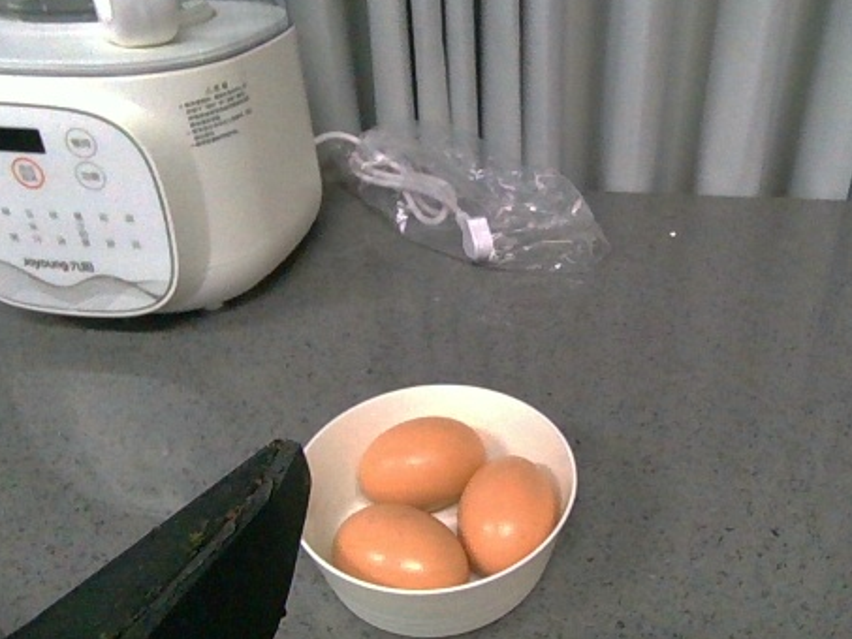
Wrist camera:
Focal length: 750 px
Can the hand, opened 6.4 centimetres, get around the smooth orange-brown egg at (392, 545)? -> yes
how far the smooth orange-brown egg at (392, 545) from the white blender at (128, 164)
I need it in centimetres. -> The distance is about 26.2 centimetres.
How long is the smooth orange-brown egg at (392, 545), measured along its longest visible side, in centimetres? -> That's around 5.3 centimetres.
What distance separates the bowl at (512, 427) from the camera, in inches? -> The bowl at (512, 427) sits about 13.9 inches away.
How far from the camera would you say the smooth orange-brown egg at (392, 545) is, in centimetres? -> It's 28.4 centimetres away.
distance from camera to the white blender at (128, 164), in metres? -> 0.401 metres from the camera.
